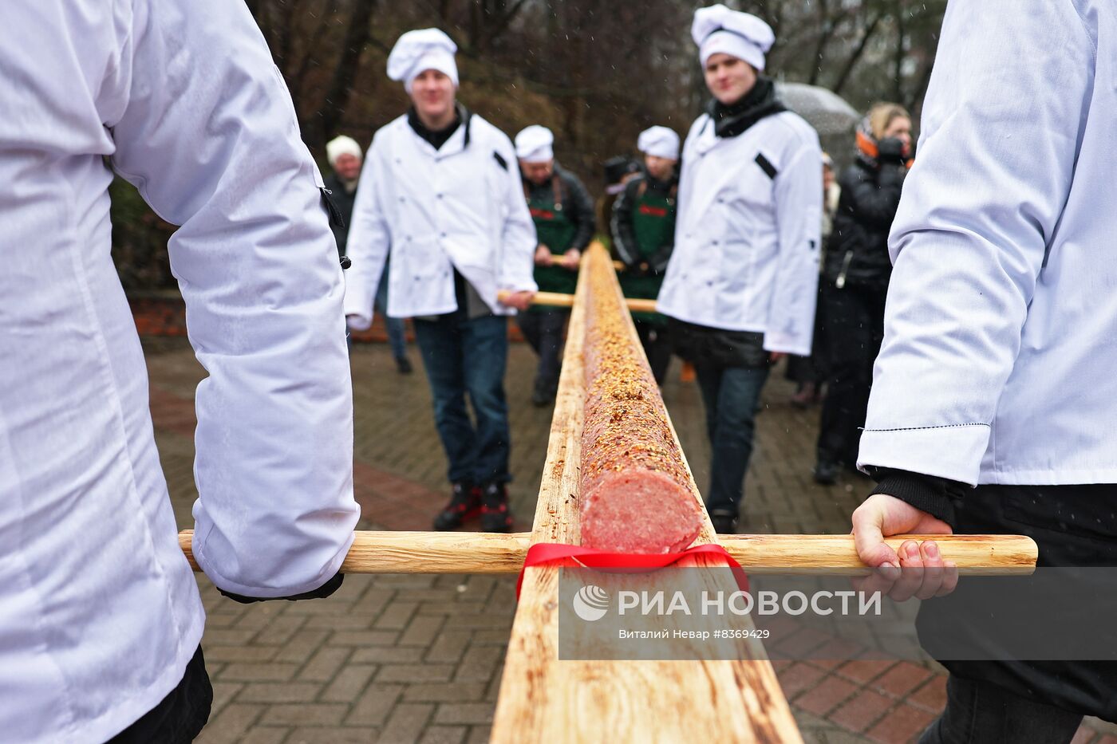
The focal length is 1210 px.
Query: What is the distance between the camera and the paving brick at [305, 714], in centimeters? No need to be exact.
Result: Roughly 271 centimeters.
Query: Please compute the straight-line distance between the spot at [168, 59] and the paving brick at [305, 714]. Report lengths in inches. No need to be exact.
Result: 68 inches or so.
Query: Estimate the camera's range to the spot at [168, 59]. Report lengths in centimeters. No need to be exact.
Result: 141 centimeters, roughly.
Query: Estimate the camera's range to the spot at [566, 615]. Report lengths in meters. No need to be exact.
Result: I'd say 1.43 meters.
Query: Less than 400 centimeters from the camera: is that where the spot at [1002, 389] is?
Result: yes
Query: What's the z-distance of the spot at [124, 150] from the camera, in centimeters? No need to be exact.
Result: It's about 145 centimeters away.
